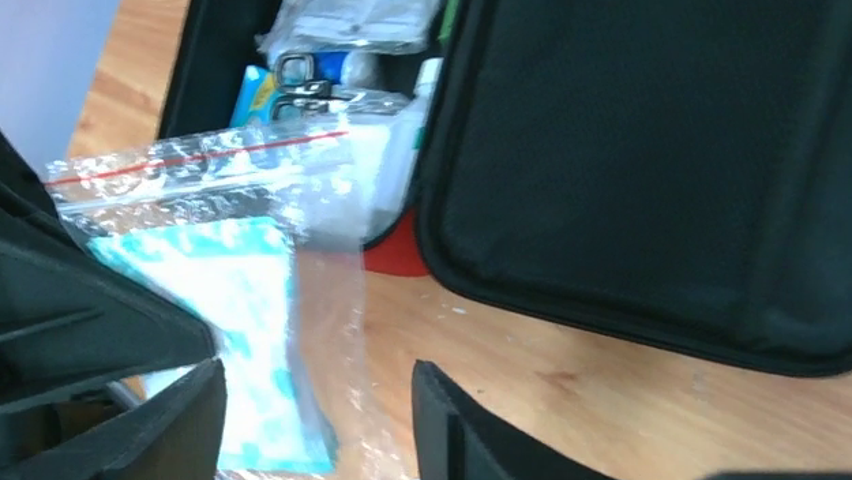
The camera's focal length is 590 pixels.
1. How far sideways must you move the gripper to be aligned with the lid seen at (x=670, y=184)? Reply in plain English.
I'd say 6.2 in right.
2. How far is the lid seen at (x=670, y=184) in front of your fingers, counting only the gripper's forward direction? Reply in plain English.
5.3 in in the pointing direction.
